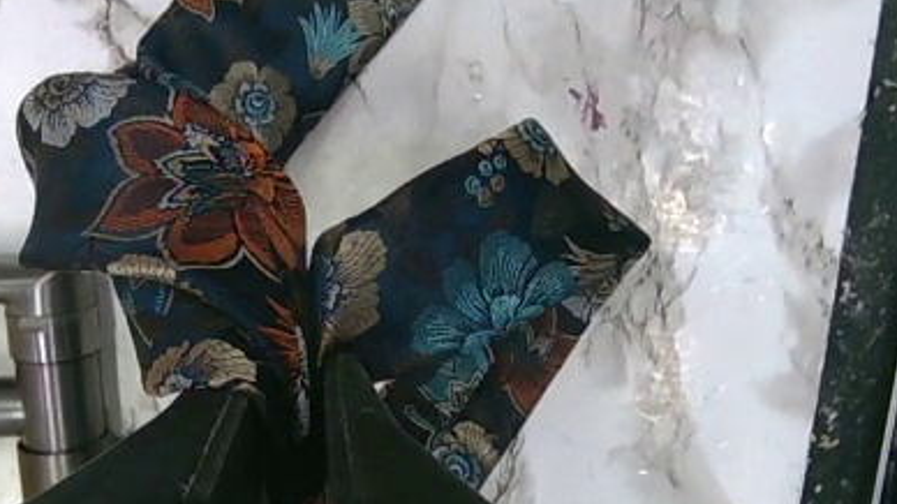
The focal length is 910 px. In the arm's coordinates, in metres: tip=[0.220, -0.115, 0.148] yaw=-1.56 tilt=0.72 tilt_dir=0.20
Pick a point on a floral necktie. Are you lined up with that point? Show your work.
Floral necktie: at (165, 193)
Spot straight below the gripper: (288, 377)
Error right in the picture ~ -0.020 m
Error up in the picture ~ 0.030 m
Picture right, in the arm's axes = (cos(yaw), sin(yaw)) = (cos(-1.56), sin(-1.56)) = (0.011, -1.000)
Picture up, in the arm's axes = (-sin(yaw), cos(yaw)) = (1.000, 0.011)
Move = error right * picture right + error up * picture up = -0.020 * (0.011, -1.000) + 0.030 * (1.000, 0.011) = (0.030, 0.020) m
Target = tip + move = (0.220, -0.115) + (0.030, 0.020) = (0.250, -0.095) m
Distance to move = sqrt(0.030**2 + 0.020**2) = 0.036 m
Lined up (within 0.02 m)? 0.036 >= 0.02, so no
